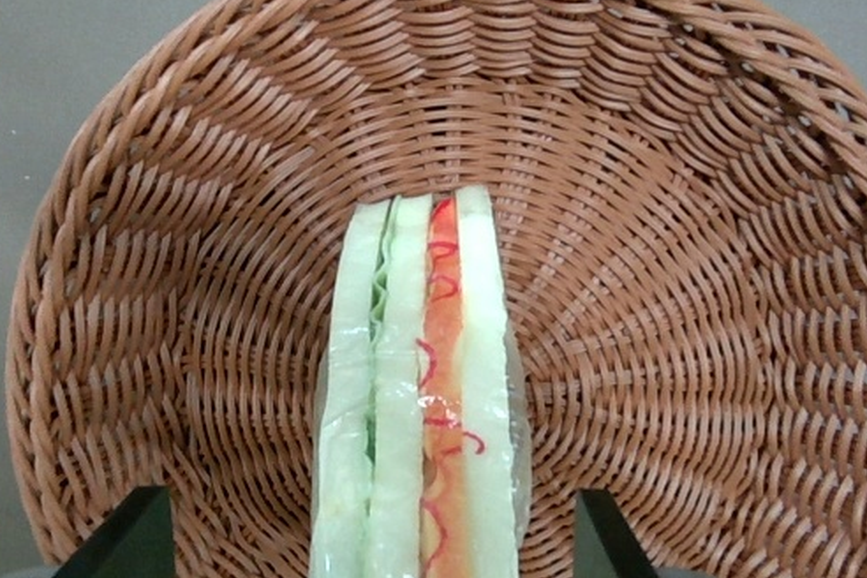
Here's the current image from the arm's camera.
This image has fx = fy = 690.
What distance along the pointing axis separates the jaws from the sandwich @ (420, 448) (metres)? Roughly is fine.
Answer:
0.01
